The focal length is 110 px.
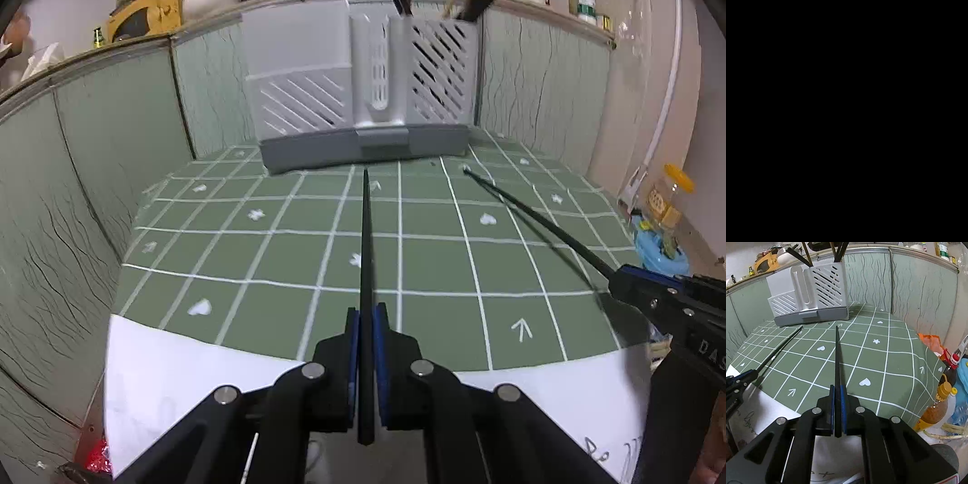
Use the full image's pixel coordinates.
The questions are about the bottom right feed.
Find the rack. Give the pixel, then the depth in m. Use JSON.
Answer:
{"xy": [810, 296], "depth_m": 0.256}

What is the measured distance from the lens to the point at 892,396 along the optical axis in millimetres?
139

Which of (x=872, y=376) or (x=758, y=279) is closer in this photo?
(x=872, y=376)

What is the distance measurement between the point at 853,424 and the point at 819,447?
2.63 inches

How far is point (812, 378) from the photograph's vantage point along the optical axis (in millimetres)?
168

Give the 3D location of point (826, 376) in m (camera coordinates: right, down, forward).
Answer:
(-0.031, 0.020, 0.170)

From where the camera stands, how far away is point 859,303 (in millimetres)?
408

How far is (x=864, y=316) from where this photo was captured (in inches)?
12.63

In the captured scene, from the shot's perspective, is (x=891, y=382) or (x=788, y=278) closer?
(x=891, y=382)

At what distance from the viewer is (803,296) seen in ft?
0.844

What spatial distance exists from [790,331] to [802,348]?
0.110m

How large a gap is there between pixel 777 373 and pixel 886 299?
2.194ft

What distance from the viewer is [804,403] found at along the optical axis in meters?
0.139

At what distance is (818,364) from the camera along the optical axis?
7.40 inches

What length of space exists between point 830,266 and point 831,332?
166 millimetres

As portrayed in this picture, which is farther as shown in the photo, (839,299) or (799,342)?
(839,299)

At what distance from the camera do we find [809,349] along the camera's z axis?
0.717 feet

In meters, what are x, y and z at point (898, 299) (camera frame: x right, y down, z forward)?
(0.306, -0.364, 0.542)
